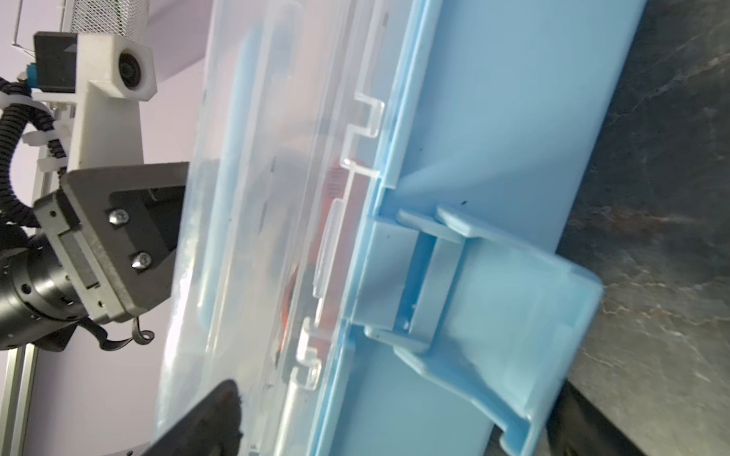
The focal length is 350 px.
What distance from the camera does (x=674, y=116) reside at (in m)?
0.120

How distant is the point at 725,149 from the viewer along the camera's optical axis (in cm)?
10.7

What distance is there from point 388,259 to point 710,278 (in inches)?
4.27

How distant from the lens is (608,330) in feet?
0.452

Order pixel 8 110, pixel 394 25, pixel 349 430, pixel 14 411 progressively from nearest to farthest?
1. pixel 394 25
2. pixel 349 430
3. pixel 8 110
4. pixel 14 411

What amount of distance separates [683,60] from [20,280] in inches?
12.15

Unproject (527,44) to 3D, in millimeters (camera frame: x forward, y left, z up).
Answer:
(88, -44, 46)

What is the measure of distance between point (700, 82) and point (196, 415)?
184 millimetres

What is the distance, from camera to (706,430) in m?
0.108

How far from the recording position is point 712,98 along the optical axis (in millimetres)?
110

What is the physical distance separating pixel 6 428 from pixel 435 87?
3.141 ft

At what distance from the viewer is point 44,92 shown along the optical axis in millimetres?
179

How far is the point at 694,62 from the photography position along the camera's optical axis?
0.115 m

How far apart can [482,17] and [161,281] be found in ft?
0.537

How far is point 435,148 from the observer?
94mm

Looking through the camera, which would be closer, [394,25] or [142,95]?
[394,25]

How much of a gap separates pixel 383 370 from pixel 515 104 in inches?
3.27

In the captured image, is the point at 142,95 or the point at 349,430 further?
the point at 142,95

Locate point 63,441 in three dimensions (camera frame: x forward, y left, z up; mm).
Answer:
(731, 570, -376)

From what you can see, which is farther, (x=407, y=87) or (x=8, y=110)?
(x=8, y=110)

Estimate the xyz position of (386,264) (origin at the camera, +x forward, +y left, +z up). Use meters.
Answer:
(0.097, -0.006, -0.009)

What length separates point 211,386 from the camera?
0.134m

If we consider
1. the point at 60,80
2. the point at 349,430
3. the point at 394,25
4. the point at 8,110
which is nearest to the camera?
the point at 394,25
